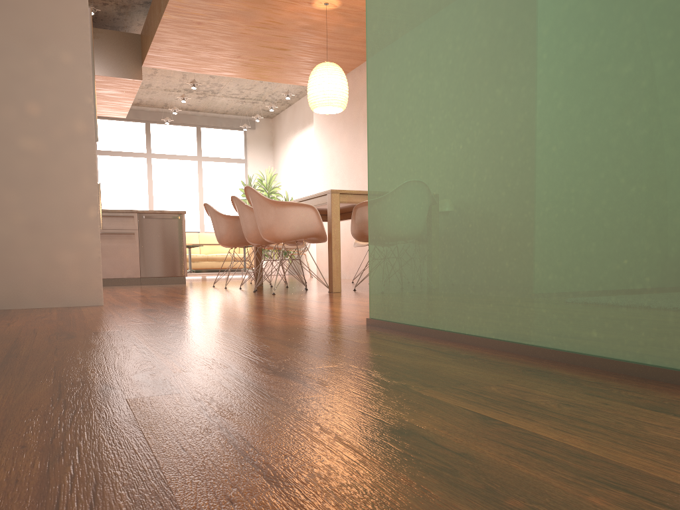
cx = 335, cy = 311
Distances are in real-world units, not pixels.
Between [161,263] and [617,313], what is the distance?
6.50 meters

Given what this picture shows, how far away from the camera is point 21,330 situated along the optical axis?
7.49 feet

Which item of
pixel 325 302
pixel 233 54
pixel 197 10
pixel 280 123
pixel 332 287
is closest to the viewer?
pixel 325 302

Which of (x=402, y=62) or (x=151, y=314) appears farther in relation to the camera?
(x=151, y=314)

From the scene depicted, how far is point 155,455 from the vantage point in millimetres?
760

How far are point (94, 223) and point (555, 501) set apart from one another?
11.5 feet

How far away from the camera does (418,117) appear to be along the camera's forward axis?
1.89 m

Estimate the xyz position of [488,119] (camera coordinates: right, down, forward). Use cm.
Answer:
(42, -52, 159)

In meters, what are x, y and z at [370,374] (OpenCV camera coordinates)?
(0.08, 0.14, 1.28)

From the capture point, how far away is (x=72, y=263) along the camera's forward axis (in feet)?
11.6

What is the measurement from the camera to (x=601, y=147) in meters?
1.27

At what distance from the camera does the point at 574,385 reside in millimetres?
1136

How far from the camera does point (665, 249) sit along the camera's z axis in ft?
3.76

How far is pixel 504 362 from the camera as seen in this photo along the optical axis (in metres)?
1.41

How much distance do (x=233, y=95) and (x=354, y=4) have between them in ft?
18.8

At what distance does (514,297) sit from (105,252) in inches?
245

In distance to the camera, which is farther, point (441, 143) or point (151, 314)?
point (151, 314)

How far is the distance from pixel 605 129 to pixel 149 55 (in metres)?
7.10

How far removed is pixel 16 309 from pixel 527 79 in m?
3.11

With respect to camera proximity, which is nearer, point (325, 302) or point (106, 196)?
point (325, 302)

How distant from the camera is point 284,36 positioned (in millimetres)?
6635

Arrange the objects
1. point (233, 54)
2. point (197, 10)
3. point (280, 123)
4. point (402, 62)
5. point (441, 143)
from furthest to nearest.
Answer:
point (280, 123), point (233, 54), point (197, 10), point (402, 62), point (441, 143)

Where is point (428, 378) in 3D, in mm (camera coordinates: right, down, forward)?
(195, 139, 1230)
